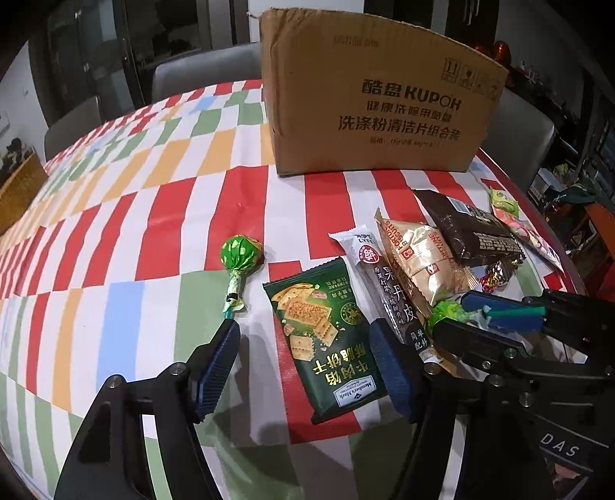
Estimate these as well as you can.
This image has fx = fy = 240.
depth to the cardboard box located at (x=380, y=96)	5.7 inches
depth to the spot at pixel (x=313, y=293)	5.2 inches
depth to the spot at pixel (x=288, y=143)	6.9 inches
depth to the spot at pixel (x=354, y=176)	8.2 inches
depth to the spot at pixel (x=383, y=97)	5.7 inches
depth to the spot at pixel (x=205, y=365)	3.0 inches
